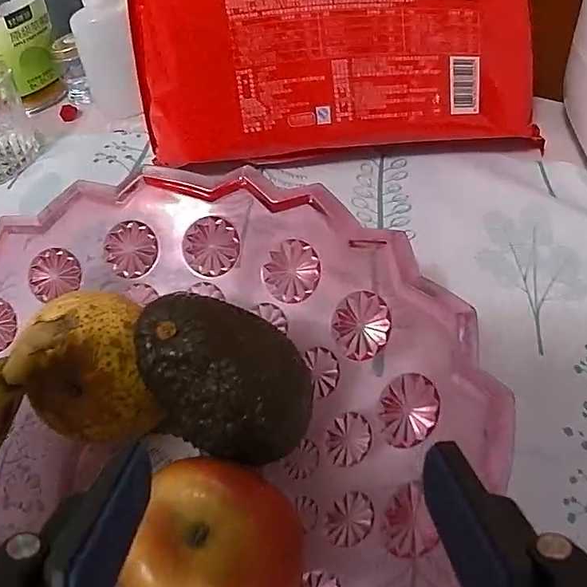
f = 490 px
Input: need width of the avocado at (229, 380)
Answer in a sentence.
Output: The true width of the avocado at (229, 380) is 7.0 centimeters.
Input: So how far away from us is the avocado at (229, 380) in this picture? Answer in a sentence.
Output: The camera is separated from the avocado at (229, 380) by 16.3 centimeters.
